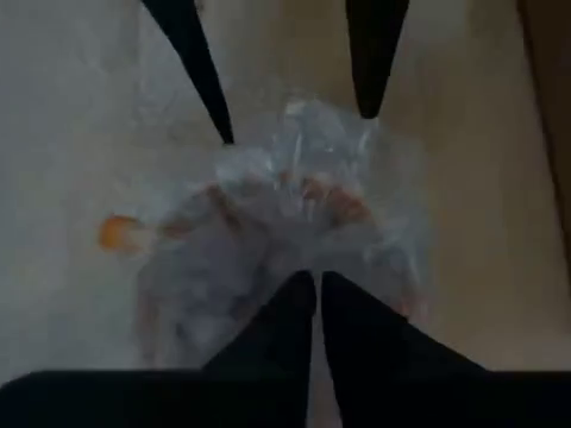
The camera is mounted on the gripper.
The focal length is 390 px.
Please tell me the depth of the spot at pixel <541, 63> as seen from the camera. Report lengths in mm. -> roughly 245 mm
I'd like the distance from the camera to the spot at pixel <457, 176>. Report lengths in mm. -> roughly 247 mm
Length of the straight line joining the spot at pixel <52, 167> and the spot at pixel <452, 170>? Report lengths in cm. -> roughly 24.3 cm
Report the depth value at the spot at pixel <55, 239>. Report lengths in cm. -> roughly 21.2 cm
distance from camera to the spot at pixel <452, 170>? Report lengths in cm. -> roughly 24.8 cm
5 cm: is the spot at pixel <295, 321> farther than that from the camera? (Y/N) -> Y
